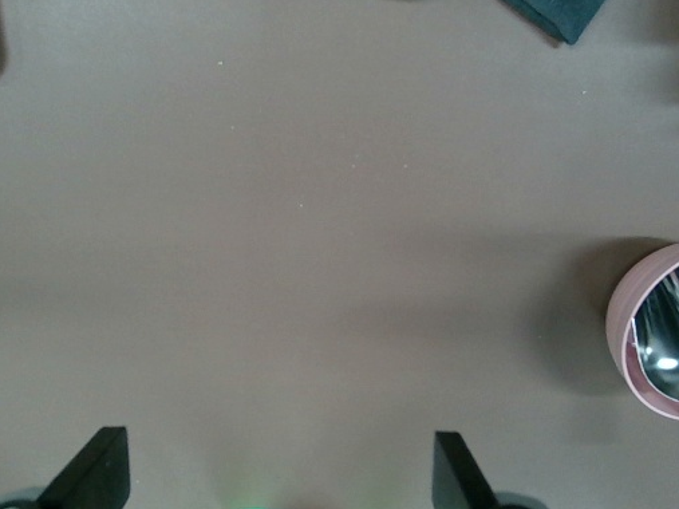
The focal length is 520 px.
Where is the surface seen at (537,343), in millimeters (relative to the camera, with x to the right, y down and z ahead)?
(231, 104, 612)

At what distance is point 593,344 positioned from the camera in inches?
24.24

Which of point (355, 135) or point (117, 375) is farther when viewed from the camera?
point (117, 375)

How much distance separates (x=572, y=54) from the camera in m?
0.521

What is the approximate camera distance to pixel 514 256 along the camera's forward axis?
580mm

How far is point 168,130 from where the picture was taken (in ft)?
1.709

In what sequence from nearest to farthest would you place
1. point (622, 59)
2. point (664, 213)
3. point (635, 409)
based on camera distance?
point (622, 59) < point (664, 213) < point (635, 409)

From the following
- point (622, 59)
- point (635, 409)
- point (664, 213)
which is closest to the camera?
point (622, 59)

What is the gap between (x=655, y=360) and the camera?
0.558m

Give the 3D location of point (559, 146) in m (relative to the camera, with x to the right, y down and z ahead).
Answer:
(0.228, -0.112, 0.547)

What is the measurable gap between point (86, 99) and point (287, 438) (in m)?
0.445

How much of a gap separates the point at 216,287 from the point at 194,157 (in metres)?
0.144

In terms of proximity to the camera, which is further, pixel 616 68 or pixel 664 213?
pixel 664 213

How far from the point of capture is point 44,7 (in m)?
0.481

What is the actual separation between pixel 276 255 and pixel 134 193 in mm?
163

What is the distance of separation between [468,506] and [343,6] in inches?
18.99

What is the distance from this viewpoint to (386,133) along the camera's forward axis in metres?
0.534

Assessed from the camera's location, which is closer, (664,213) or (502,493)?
(664,213)

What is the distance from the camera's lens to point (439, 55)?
51.4 cm

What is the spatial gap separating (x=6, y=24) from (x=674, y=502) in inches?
37.49

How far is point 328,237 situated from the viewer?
0.563 m

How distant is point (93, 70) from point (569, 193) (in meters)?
0.507

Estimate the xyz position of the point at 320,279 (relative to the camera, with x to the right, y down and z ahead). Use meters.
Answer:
(-0.021, 0.028, 0.576)
